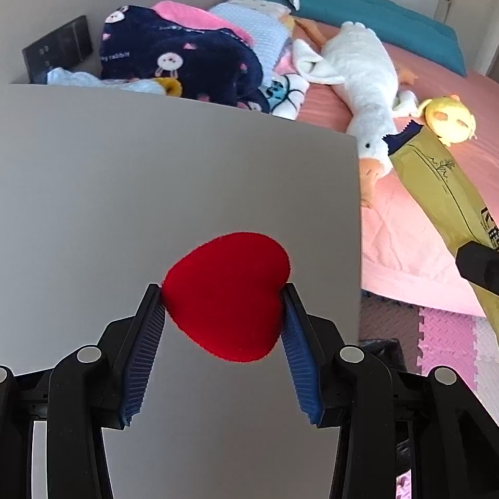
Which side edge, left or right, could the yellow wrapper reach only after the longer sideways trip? Left.
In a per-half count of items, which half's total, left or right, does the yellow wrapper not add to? Left.
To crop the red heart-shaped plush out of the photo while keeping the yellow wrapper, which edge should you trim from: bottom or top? Bottom.
